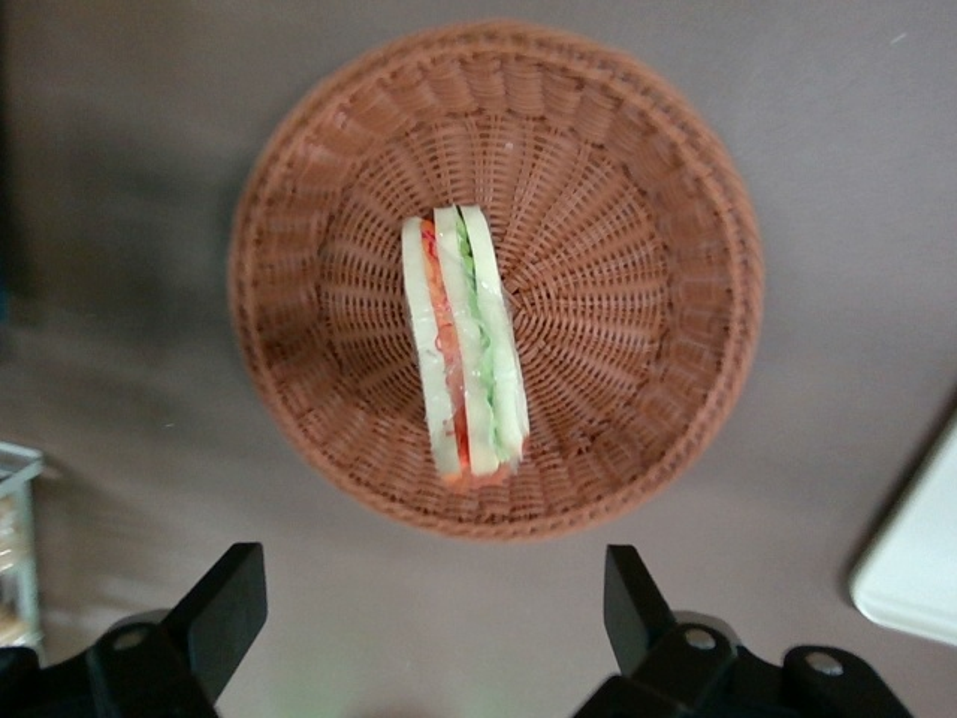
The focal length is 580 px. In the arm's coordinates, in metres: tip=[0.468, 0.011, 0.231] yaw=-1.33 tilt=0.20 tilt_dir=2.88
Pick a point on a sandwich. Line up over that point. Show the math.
Sandwich: at (464, 350)
Going straight down, the gripper lands at: (480, 390)
Gap right in the image ~ -0.009 m
Gap up in the image ~ 0.015 m
Image right, in the arm's axes = (cos(yaw), sin(yaw)) = (cos(-1.33), sin(-1.33)) = (0.238, -0.971)
Image up, in the arm's axes = (-sin(yaw), cos(yaw)) = (0.971, 0.238)
Move = gap right * image right + gap up * image up = -0.009 * (0.238, -0.971) + 0.015 * (0.971, 0.238) = (0.012, 0.012) m
Goal = tip + move = (0.468, 0.011) + (0.012, 0.012) = (0.480, 0.023) m
Length of the move = sqrt(0.012**2 + 0.012**2) = 0.017 m
Already lined up (within 0.02 m)? 0.017 < 0.02, so yes
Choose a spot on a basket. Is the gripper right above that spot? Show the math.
Basket: at (657, 195)
Going straight down, the gripper lands at: (480, 390)
Gap right in the image ~ 0.092 m
Gap up in the image ~ 0.086 m
Image right, in the arm's axes = (cos(yaw), sin(yaw)) = (cos(-1.33), sin(-1.33)) = (0.238, -0.971)
Image up, in the arm's axes = (-sin(yaw), cos(yaw)) = (0.971, 0.238)
Move = gap right * image right + gap up * image up = 0.092 * (0.238, -0.971) + 0.086 * (0.971, 0.238) = (0.105, -0.069) m
Goal = tip + move = (0.468, 0.011) + (0.105, -0.069) = (0.573, -0.058) m
Length of the move = sqrt(0.105**2 + (-0.069)**2) = 0.126 m
Lined up (within 0.02 m)? 0.126 >= 0.02, so no
